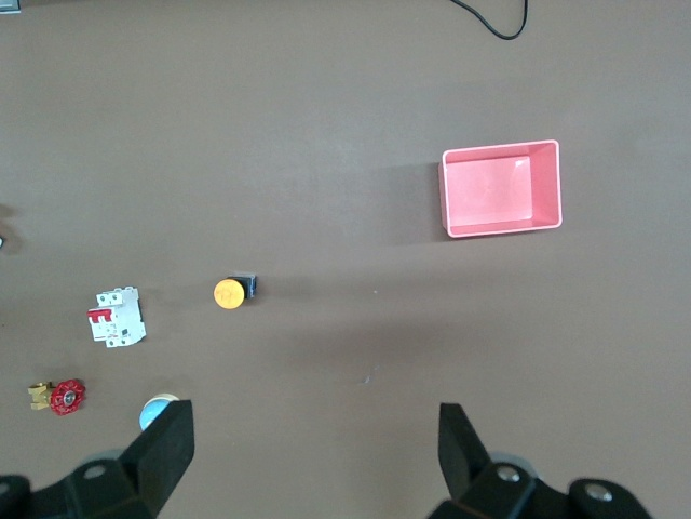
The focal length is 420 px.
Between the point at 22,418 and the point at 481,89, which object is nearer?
the point at 481,89

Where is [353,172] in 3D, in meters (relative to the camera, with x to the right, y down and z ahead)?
(0.008, -0.126, 0.594)

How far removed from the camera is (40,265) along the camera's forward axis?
62.3 cm

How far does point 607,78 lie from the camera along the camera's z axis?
569 millimetres

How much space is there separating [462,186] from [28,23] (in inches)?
25.62

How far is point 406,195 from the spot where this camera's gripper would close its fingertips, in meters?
0.468

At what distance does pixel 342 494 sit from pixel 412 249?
400 mm

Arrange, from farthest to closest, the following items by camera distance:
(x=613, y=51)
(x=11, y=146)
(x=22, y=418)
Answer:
(x=22, y=418) → (x=11, y=146) → (x=613, y=51)

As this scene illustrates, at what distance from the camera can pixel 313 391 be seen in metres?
0.634

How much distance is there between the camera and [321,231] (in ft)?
1.986

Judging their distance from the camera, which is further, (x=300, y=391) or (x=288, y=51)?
(x=300, y=391)

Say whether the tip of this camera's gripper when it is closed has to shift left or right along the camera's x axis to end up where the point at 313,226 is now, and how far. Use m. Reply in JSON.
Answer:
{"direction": "left", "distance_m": 0.039}

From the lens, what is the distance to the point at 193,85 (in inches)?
23.07

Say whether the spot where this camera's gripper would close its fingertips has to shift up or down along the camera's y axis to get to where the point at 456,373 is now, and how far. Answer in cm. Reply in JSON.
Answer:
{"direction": "down", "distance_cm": 10.8}

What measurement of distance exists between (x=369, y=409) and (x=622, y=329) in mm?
392

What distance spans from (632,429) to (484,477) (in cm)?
68.5

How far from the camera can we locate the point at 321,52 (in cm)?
57.6

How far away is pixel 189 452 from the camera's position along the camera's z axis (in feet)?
0.477

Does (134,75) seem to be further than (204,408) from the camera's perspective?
No

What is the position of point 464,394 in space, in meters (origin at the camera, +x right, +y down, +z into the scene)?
(0.176, 0.200, 0.628)

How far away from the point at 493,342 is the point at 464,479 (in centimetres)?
53.6

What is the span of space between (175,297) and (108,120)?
0.272 metres

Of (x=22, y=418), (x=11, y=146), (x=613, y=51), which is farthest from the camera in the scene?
(x=22, y=418)

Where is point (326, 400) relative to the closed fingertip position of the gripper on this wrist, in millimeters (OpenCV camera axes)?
(-22, 152, 472)

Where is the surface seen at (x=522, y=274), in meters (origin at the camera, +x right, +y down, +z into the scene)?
(0.252, 0.019, 0.604)

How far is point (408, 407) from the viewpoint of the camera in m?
0.633

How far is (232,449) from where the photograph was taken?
64.9 cm
